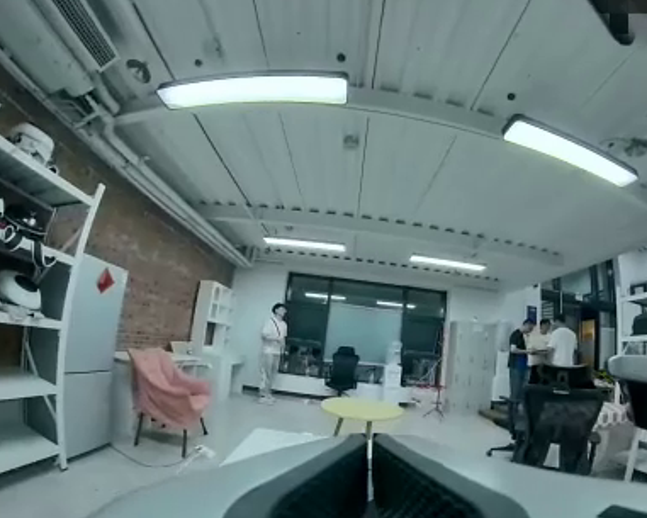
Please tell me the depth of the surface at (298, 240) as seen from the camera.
It's roughly 3825 mm from the lens.

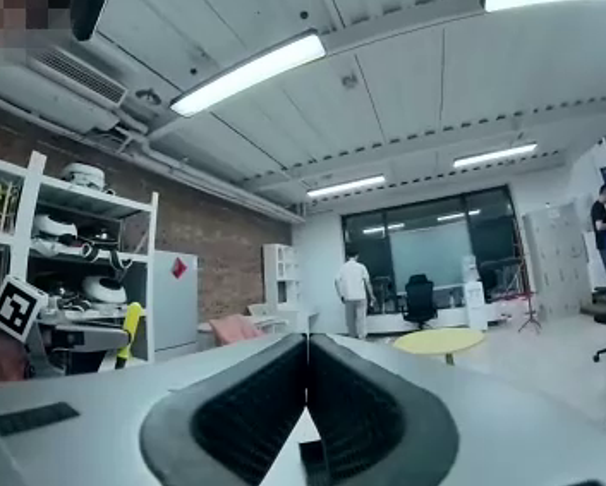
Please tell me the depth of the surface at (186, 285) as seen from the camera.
It's roughly 2398 mm from the lens.

